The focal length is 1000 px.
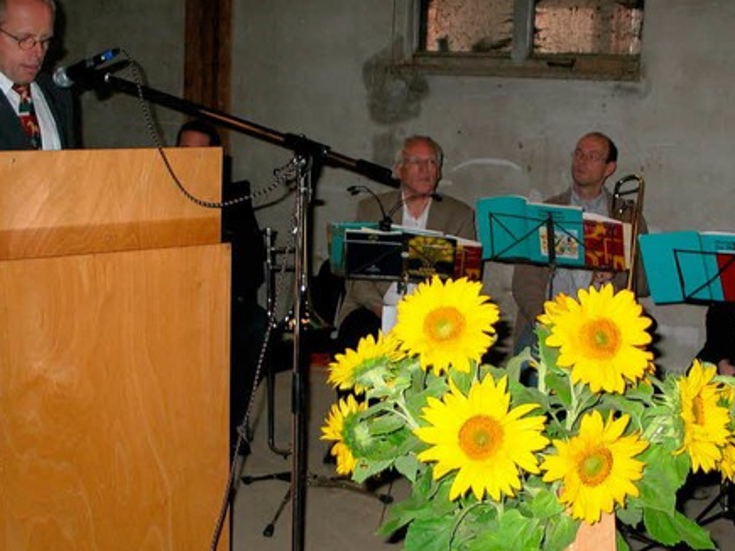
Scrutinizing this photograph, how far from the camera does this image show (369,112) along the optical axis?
6.40m

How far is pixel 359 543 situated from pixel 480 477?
2.70 meters

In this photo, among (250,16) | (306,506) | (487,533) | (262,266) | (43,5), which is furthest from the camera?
(250,16)

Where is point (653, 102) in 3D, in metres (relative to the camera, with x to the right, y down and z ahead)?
(1.58, -0.96, 5.52)

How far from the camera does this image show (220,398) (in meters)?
2.45

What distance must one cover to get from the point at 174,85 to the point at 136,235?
5.14 metres

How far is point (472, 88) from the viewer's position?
239 inches

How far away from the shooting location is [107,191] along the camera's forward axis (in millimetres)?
2212

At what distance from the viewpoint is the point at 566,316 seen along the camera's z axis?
1362 millimetres

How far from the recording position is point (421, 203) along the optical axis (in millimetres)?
5157

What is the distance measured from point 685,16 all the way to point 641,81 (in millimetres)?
406

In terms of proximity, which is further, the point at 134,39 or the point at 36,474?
the point at 134,39

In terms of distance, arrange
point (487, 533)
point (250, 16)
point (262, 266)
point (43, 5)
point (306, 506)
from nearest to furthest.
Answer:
point (487, 533)
point (43, 5)
point (306, 506)
point (262, 266)
point (250, 16)

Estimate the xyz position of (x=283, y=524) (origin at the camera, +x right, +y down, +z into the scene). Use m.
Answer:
(-0.34, 1.01, 4.02)

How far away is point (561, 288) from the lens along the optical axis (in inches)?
199

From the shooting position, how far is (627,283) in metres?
4.74

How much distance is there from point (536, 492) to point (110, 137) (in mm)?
6728

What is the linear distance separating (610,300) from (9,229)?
50.9 inches

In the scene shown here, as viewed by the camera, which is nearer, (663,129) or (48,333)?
(48,333)

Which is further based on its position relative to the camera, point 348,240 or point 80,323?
point 348,240

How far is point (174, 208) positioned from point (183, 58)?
504cm

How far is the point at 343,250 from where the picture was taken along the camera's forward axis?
4287 millimetres

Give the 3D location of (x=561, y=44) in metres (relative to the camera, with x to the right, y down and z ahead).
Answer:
(1.18, -1.39, 6.05)
